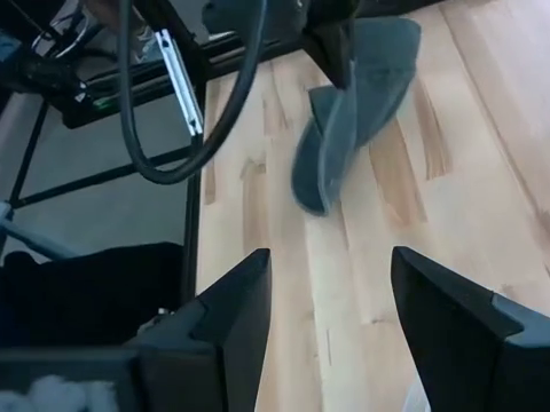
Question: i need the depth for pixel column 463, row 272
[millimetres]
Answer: 343

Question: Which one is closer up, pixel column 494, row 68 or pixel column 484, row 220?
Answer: pixel column 484, row 220

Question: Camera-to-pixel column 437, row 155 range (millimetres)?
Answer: 409

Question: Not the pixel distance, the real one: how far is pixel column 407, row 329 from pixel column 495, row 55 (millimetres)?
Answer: 476

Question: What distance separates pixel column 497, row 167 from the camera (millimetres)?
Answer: 375

